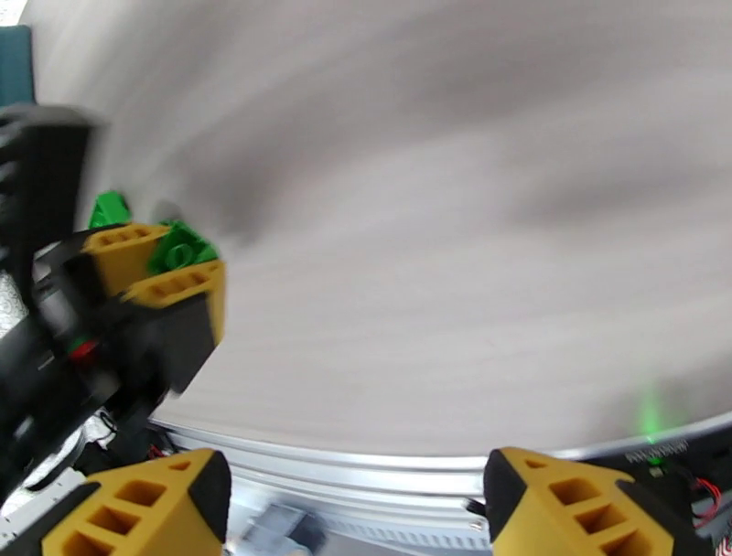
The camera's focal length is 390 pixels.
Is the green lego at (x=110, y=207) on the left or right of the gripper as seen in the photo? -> left
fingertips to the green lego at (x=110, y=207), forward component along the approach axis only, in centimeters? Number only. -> 19.6
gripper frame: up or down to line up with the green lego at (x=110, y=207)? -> up
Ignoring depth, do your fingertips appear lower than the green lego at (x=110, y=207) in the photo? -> yes
